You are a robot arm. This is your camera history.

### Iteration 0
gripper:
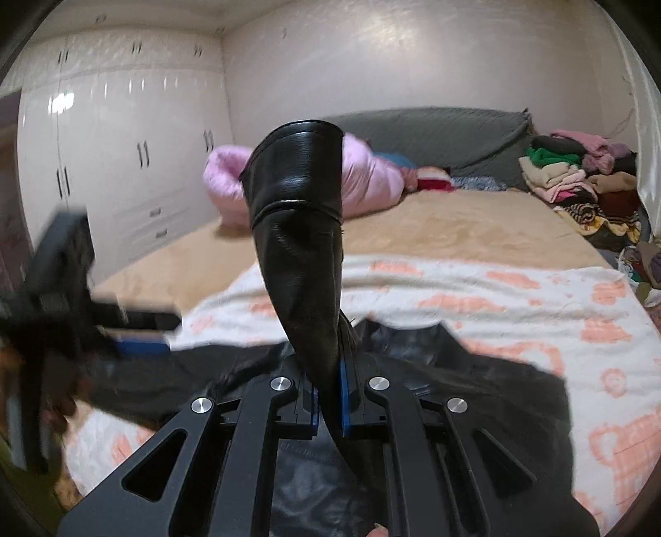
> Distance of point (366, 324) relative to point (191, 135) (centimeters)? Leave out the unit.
251.6

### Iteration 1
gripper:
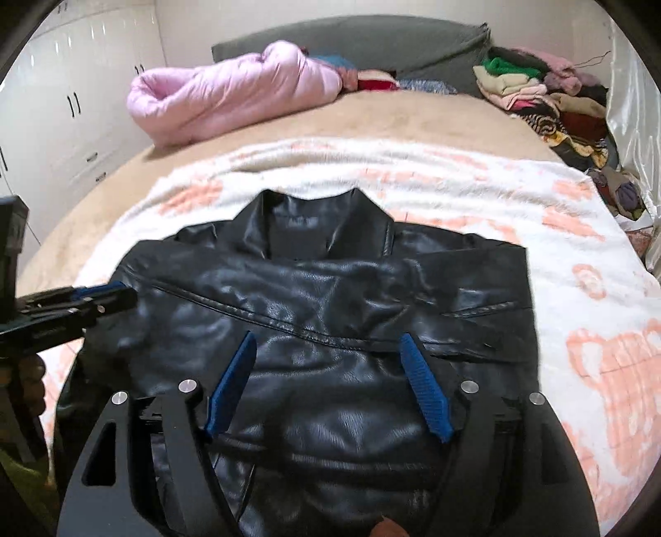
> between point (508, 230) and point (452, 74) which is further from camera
point (452, 74)
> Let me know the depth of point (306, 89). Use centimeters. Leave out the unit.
80.2
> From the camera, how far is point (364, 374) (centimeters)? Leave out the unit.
14.6
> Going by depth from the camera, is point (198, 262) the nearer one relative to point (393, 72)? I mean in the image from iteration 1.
yes
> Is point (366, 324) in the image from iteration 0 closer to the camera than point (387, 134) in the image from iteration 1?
yes

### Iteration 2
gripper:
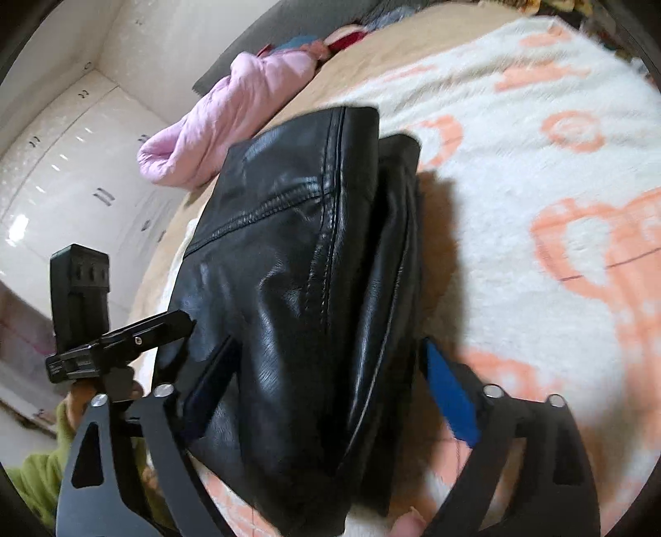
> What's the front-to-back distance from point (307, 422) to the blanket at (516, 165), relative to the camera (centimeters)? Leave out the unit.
5.6
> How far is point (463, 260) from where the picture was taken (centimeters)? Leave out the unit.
14.7
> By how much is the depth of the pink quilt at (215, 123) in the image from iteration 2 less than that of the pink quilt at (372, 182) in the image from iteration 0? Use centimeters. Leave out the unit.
21.9
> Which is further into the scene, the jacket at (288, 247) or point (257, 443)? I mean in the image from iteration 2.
jacket at (288, 247)
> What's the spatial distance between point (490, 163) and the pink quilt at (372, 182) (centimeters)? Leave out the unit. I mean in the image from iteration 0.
111.4
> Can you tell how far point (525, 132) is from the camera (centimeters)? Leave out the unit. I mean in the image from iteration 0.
119.8
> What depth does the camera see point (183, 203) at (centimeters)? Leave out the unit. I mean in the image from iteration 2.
129.5
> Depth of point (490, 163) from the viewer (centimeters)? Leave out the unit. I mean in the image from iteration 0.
141.3
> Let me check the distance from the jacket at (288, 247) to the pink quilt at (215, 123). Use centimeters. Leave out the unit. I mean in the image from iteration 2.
96.5
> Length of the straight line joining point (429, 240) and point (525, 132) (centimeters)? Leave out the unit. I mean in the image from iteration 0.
150.9
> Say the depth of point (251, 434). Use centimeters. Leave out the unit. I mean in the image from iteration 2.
9.1
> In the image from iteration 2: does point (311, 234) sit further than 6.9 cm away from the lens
yes
